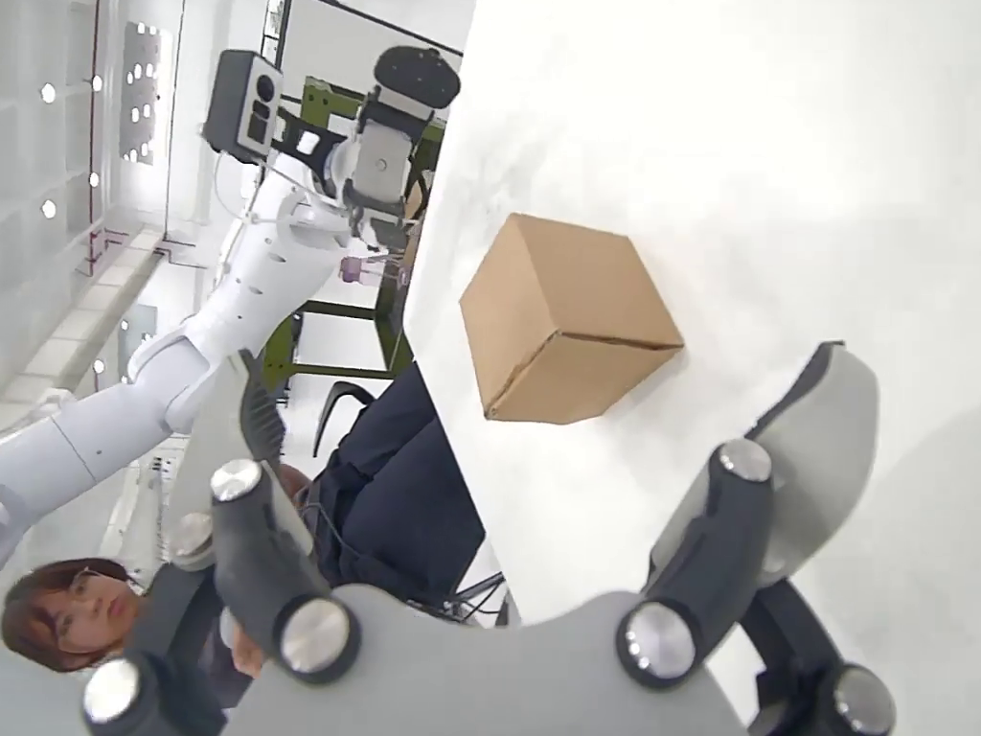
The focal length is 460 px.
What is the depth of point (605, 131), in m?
0.307
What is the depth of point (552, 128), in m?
0.368
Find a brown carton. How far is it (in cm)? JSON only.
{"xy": [565, 318], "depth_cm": 20.8}
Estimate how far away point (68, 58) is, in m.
4.826
